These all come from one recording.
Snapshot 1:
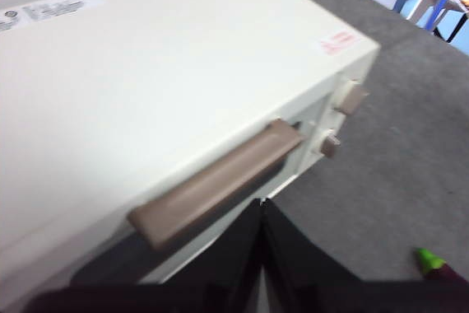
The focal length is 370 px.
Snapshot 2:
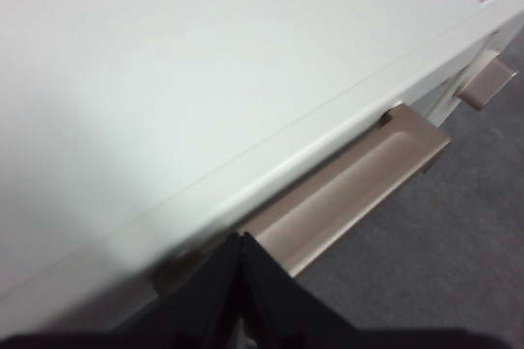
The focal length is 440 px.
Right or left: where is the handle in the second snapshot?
Right.
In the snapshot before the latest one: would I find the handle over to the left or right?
Left.
